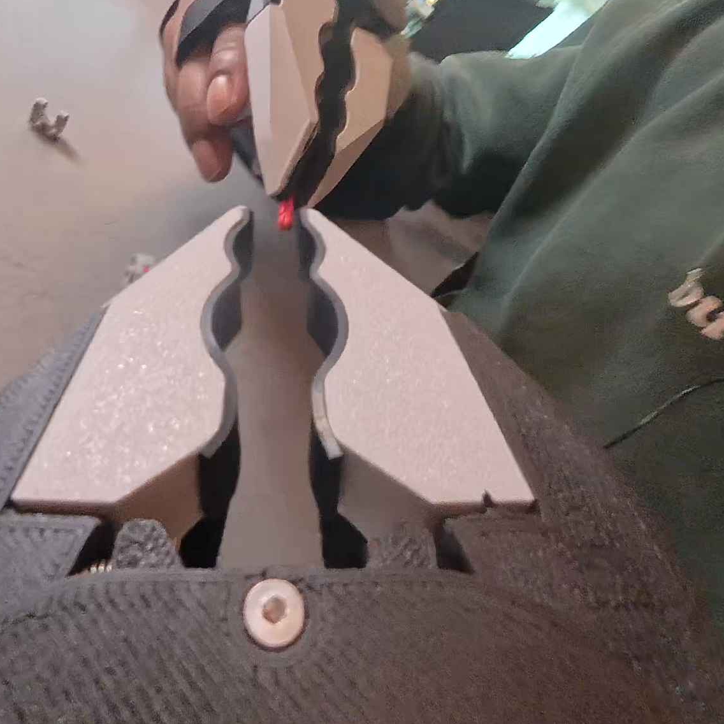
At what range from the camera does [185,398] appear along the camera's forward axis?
0.077 metres

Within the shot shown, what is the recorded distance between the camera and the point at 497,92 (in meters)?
0.373

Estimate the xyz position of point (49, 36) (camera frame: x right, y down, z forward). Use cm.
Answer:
(-20.8, -21.7, 28.1)

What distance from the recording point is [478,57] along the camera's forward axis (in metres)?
0.399

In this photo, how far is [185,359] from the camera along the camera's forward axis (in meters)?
0.083

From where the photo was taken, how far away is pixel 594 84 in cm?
31.5

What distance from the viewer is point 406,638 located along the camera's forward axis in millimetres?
56

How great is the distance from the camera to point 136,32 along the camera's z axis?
364 millimetres

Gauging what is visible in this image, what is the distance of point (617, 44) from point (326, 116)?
0.253m

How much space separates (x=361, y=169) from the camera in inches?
14.35

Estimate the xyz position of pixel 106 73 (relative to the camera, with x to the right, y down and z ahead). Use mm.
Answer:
(-174, -197, 299)

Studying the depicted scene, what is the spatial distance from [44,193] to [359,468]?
21.7cm

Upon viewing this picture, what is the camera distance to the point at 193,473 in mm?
70

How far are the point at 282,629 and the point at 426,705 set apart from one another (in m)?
0.015

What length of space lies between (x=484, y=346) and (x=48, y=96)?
0.288m

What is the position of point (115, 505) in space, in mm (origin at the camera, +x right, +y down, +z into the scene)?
(-31, 17, 64)
